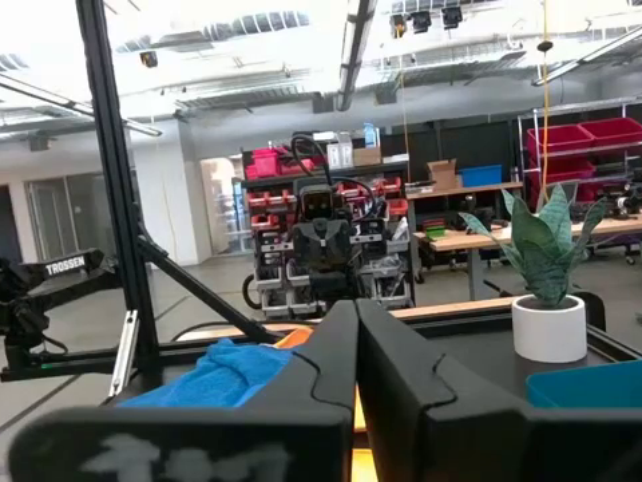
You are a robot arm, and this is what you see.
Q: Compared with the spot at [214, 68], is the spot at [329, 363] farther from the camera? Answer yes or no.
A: no
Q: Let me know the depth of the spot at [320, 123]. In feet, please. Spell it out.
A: sixteen feet
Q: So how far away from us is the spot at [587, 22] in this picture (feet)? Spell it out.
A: thirteen feet
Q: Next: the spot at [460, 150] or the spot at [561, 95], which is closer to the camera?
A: the spot at [460, 150]
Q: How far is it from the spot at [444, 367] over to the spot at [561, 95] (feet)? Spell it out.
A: eighteen feet
